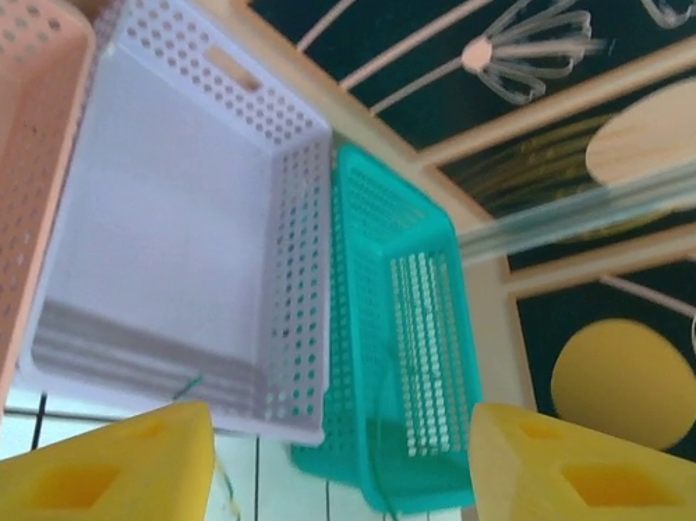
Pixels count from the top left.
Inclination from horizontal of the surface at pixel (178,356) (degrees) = 0
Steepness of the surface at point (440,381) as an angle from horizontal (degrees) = 79
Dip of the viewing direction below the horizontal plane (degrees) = 32
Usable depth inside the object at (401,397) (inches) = 4.1
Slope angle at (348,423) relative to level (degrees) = 67
